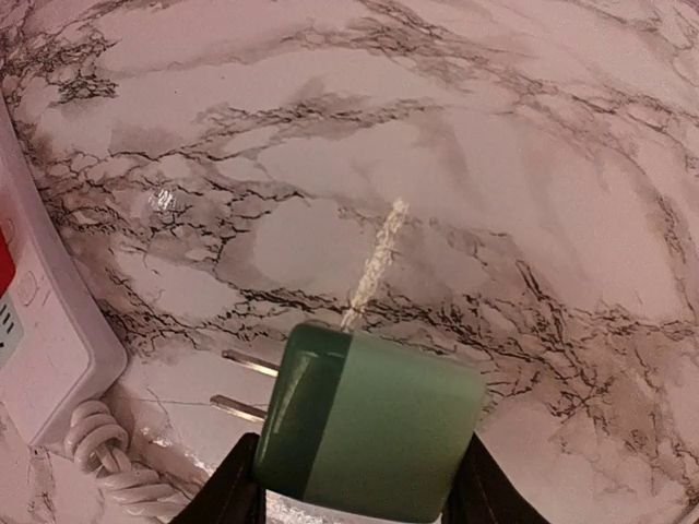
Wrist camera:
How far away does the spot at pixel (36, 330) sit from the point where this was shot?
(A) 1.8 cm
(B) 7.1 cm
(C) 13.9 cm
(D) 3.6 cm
C
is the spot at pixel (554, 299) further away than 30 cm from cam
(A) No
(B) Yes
A
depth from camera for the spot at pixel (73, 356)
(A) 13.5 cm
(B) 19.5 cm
A
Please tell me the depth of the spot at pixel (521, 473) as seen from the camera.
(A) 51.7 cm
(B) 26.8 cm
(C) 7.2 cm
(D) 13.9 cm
D
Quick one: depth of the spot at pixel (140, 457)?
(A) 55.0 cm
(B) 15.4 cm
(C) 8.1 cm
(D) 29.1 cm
B
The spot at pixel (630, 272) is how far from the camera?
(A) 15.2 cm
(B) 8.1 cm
A
